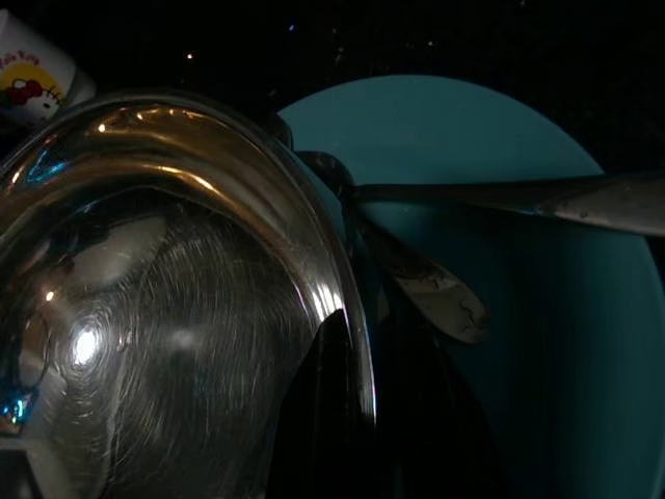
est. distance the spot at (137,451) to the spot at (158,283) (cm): 4.9
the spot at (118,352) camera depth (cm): 12.9
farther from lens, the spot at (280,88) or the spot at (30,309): spot at (280,88)
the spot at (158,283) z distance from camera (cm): 12.9
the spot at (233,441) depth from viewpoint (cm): 11.3
